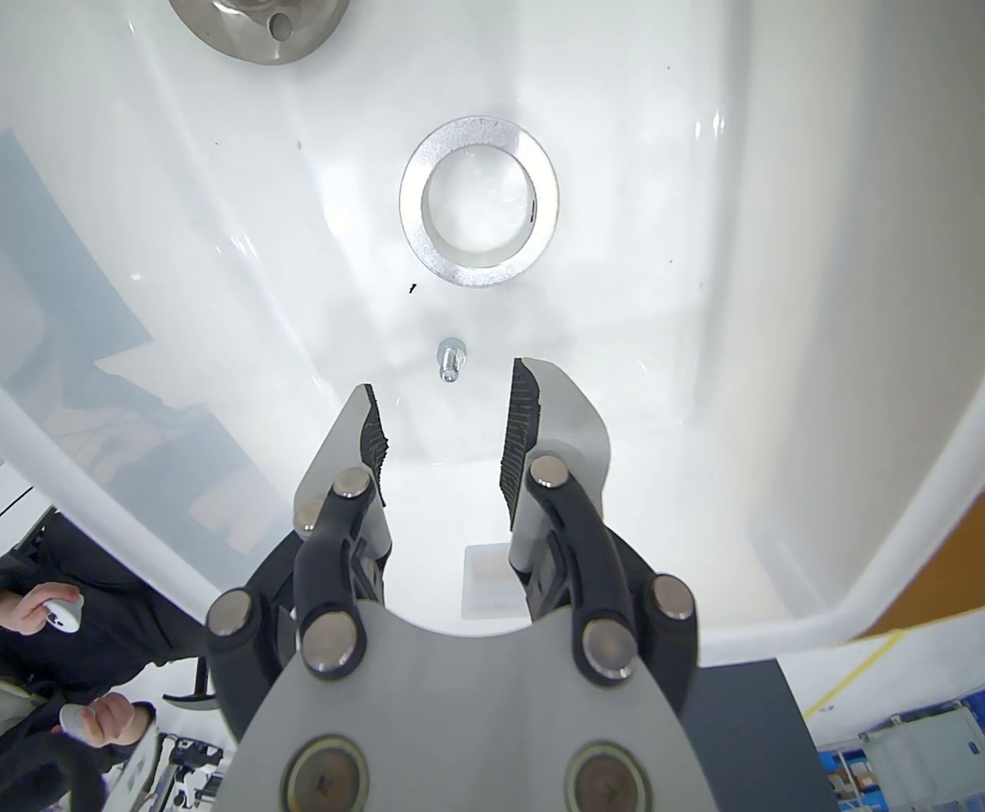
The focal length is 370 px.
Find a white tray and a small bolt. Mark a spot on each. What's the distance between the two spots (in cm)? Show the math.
White tray: pixel (809, 307), depth ≈ 14.2 cm
Small bolt: pixel (448, 359), depth ≈ 15.6 cm
Offset across the image ≈ 15.1 cm
Depth offset = 15.6 - 14.2 = 1.4 cm
Total distance = sqrt(offset across the image^2 + depth offset^2) = sqrt(15.1^2 + 1.4^2) = 15.2 cm
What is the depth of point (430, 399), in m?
0.179
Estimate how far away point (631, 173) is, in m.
0.119
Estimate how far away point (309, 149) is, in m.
0.120
